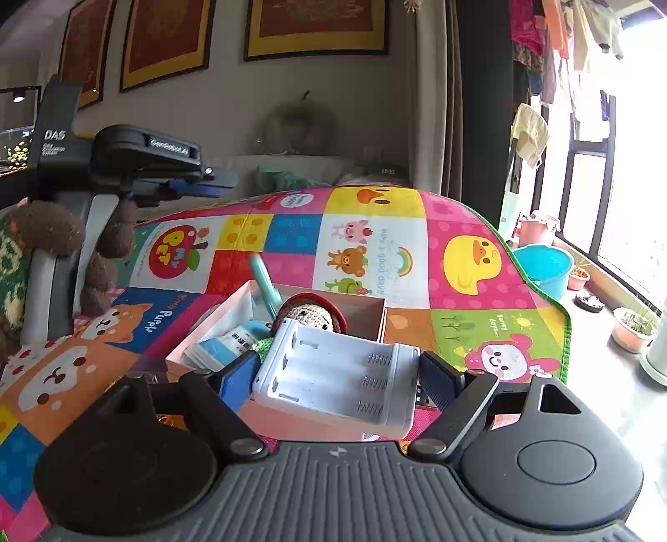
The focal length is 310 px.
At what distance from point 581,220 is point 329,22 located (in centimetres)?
262.8

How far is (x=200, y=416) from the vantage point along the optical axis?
66 millimetres

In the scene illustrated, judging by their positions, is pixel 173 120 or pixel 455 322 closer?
pixel 455 322

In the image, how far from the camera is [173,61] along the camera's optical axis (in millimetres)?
1211

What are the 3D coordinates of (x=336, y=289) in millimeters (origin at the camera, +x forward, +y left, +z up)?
(525, 5, -14)

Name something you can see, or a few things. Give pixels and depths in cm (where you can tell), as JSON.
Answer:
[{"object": "white battery holder", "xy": [334, 375], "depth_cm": 12.4}, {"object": "cardboard box", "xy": [377, 317]}]

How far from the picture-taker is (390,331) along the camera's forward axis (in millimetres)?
438

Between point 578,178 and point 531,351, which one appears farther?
point 578,178

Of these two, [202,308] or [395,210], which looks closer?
[202,308]

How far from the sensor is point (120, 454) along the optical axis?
4.5 centimetres

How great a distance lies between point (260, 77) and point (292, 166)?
0.560 m

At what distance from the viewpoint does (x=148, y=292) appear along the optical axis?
0.517 m

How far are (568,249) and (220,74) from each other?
3.022m

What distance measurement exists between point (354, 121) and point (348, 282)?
100.7 centimetres

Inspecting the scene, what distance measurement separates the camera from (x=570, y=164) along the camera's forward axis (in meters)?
2.272

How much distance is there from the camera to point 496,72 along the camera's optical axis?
2.597ft

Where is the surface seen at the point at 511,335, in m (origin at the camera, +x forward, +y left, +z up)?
(0.410, -0.258, -0.081)

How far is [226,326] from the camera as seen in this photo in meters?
0.359
